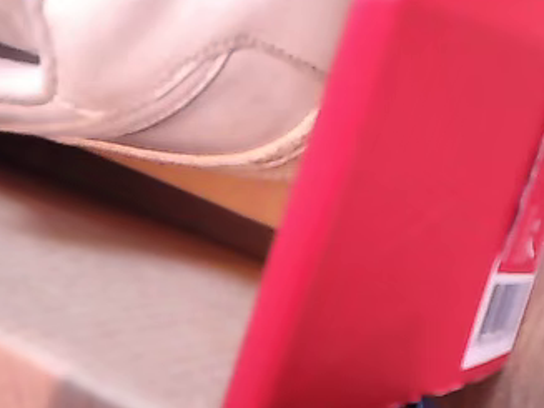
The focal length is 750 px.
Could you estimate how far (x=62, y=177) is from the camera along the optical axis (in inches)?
9.70

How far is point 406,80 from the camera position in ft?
0.289

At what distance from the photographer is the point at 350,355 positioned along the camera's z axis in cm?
9.8

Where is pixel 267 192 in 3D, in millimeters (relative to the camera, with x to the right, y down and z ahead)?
(-1, -3, 211)

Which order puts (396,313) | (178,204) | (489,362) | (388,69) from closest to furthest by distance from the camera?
(388,69), (396,313), (489,362), (178,204)

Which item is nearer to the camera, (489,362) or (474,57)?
(474,57)

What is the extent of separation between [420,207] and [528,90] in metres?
0.039

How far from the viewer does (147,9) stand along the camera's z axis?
0.125 m

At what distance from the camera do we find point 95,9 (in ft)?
0.402

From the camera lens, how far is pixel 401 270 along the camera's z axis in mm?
104

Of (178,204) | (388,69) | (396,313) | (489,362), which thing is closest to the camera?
(388,69)

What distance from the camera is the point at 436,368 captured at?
0.130 m

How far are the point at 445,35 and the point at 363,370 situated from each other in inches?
1.82

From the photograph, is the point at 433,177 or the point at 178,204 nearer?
the point at 433,177

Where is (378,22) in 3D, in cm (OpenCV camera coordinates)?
(1.2, -2.0, 8.2)

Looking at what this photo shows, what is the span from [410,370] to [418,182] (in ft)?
0.118

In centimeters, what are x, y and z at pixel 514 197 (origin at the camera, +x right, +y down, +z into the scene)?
(4.6, -0.2, 13.9)

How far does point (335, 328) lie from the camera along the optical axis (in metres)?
0.093

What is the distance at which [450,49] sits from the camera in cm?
9.5

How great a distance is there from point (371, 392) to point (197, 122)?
67 mm

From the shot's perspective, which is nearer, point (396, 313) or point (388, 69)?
point (388, 69)

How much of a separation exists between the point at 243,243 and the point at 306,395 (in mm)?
126
